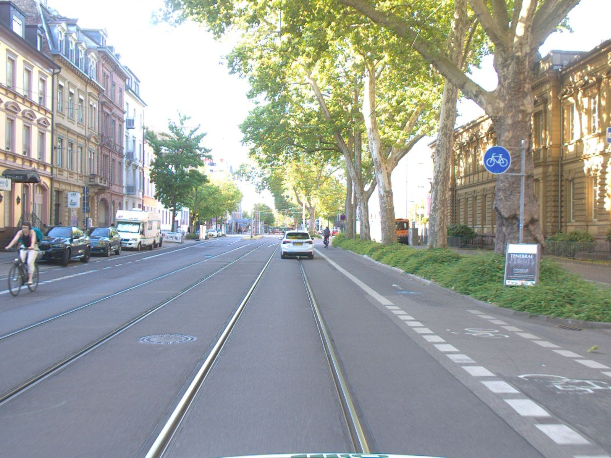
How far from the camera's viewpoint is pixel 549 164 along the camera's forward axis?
3641 cm

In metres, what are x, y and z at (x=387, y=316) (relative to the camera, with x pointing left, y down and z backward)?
(-1.49, 1.50, -11.13)

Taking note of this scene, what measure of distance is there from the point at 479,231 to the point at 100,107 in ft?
113

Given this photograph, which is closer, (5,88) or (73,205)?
(5,88)

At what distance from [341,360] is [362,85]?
10.8 meters

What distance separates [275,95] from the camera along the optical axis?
44791 mm

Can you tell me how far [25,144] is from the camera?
39.2 m

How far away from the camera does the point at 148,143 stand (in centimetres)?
7457

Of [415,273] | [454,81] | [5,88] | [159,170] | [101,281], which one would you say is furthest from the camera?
[159,170]

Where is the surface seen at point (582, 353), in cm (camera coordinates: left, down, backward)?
(-367, 157, -815)

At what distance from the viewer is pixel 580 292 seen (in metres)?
11.9

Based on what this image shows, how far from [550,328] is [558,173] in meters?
28.2

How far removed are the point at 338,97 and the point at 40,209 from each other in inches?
856

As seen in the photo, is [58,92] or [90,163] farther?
[90,163]

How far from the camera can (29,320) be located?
10.2 metres

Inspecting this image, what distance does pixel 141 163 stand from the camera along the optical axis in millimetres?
72232

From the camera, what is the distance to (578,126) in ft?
112

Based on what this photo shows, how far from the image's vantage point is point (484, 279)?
14.7 m

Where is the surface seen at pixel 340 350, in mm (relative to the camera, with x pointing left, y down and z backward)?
(-459, 1496, -7994)

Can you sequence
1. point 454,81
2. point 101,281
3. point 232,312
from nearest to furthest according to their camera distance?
1. point 232,312
2. point 454,81
3. point 101,281

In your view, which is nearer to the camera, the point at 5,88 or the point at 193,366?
the point at 193,366

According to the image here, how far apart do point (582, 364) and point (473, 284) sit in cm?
752

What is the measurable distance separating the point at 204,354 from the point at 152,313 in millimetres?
3715
